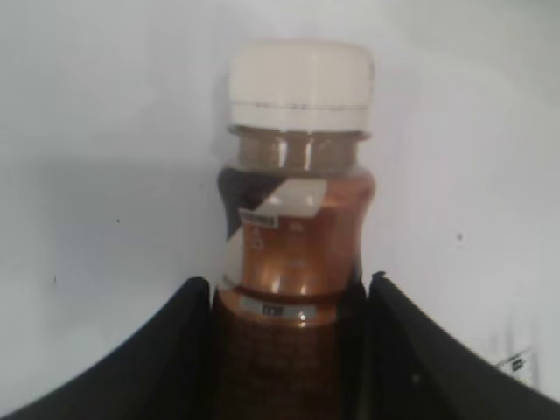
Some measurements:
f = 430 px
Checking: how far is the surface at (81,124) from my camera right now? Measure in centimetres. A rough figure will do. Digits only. 11
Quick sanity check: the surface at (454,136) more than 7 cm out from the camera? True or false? True
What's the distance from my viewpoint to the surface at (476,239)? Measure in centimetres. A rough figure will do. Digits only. 16
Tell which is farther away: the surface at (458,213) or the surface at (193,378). surface at (458,213)
